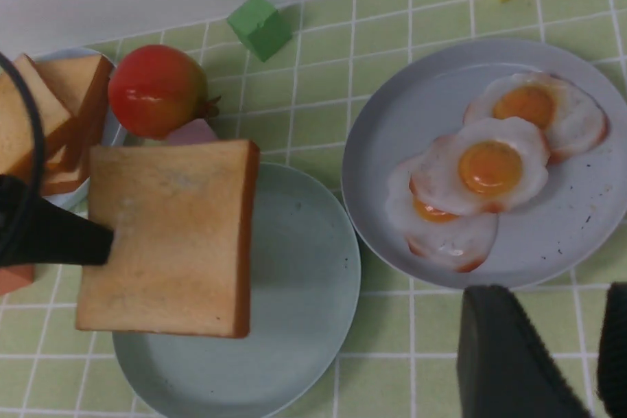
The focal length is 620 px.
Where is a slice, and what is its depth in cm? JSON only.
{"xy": [169, 192], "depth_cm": 39.1}
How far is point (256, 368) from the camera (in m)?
0.410
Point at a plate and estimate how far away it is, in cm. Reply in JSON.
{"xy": [553, 231], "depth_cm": 38.1}
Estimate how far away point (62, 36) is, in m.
0.635
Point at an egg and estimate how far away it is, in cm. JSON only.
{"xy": [531, 96], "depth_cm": 41.7}
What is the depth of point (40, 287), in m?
0.510
